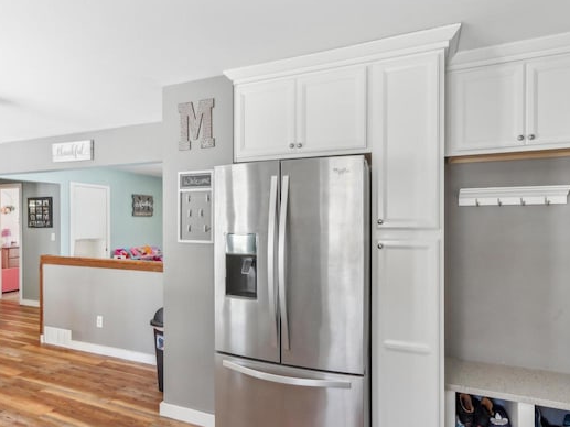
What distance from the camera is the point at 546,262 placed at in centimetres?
213

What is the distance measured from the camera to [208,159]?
2.52 m

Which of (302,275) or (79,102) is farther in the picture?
(79,102)

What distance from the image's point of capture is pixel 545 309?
2118mm

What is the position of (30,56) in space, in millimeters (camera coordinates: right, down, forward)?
(-1553, -957, 2224)

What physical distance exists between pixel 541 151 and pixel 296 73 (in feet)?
4.84

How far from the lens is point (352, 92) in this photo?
205cm

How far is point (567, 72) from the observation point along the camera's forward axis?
1.86 metres

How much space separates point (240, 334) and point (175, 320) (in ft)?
2.45

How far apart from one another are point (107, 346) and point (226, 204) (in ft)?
9.41

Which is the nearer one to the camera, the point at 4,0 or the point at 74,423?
the point at 4,0

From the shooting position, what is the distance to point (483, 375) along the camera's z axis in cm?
203

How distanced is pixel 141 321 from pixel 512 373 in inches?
132

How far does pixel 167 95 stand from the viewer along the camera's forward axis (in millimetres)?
2694

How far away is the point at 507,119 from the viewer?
1967 mm

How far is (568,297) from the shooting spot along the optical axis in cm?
207

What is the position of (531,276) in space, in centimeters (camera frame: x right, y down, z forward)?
(153, 39, 215)

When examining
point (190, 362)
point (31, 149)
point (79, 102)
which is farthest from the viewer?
point (31, 149)

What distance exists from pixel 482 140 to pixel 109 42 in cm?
218

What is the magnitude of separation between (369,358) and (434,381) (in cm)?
35

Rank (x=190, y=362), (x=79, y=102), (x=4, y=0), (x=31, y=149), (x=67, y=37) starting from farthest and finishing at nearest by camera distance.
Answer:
(x=31, y=149)
(x=79, y=102)
(x=190, y=362)
(x=67, y=37)
(x=4, y=0)

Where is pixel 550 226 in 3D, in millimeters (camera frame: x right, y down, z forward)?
(1625, 78, 2124)

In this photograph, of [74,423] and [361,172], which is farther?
[74,423]
